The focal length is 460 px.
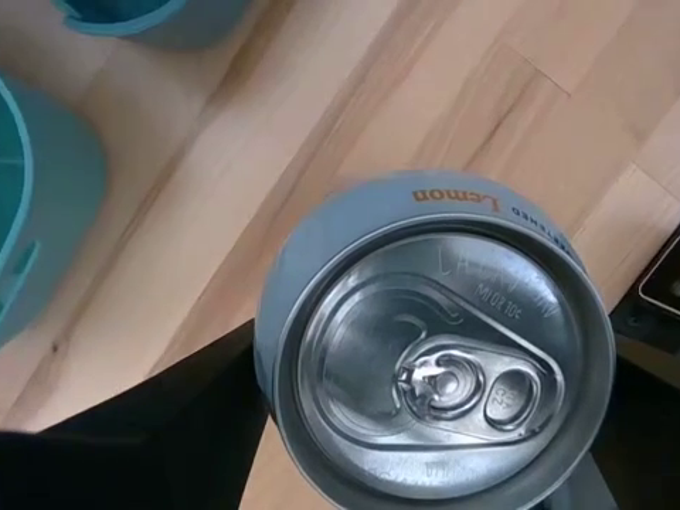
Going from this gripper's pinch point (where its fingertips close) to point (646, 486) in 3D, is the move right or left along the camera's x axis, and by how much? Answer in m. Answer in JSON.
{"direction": "right", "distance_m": 0.030}

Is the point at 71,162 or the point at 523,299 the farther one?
the point at 71,162

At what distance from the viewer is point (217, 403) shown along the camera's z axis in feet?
0.244

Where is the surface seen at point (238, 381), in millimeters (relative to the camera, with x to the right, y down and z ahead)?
(-18, 22, 82)

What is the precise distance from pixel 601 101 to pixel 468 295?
20.9 cm

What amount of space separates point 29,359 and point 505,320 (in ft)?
0.817

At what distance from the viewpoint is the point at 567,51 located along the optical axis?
219mm

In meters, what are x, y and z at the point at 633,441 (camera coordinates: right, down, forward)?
(0.047, 0.030, 0.070)

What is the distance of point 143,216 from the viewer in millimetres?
227

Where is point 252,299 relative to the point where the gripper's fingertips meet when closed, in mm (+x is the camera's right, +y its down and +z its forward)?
(-61, 2, 125)

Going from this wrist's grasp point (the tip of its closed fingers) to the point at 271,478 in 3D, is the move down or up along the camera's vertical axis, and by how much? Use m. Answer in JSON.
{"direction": "down", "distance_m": 0.101}

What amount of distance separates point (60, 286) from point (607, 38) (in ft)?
0.969

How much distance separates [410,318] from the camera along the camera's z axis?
0.069 metres

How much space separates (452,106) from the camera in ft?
0.727

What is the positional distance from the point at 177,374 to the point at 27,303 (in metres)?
0.159

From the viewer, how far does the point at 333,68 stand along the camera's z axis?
0.715 ft

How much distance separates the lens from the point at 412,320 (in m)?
0.069

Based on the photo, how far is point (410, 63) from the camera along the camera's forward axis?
0.218 m

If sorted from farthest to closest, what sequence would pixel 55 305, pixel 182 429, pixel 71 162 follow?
pixel 55 305
pixel 71 162
pixel 182 429

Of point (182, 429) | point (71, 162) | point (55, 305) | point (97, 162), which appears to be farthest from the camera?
point (55, 305)

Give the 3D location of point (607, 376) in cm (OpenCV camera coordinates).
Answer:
(4.5, 2.0, 7.4)

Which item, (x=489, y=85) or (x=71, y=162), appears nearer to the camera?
(x=71, y=162)

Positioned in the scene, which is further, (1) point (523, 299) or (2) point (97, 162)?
(2) point (97, 162)

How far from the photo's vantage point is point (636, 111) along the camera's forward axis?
224 mm

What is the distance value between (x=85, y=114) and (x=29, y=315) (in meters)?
0.094

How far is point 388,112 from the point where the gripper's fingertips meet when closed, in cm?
14.4

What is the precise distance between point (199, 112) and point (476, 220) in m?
0.187
